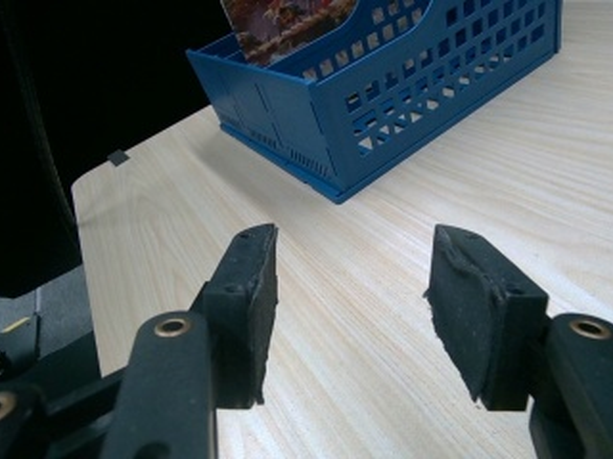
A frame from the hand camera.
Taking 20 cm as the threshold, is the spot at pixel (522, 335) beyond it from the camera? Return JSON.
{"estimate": false}
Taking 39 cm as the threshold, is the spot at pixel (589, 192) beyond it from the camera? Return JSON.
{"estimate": false}
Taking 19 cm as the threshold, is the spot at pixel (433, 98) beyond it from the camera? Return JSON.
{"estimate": true}
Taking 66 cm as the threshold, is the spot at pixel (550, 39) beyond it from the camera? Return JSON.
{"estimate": false}
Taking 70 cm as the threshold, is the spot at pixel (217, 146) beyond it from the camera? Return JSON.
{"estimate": false}
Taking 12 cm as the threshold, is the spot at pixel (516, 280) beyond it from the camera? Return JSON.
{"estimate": false}
